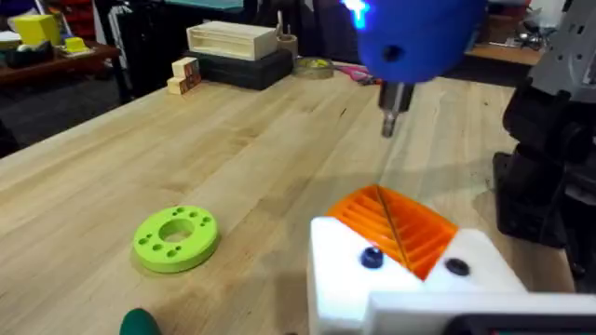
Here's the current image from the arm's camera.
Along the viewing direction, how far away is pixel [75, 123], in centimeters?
231.2
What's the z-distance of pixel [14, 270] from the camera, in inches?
13.7
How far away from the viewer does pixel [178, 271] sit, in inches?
13.6
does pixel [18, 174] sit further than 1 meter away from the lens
no
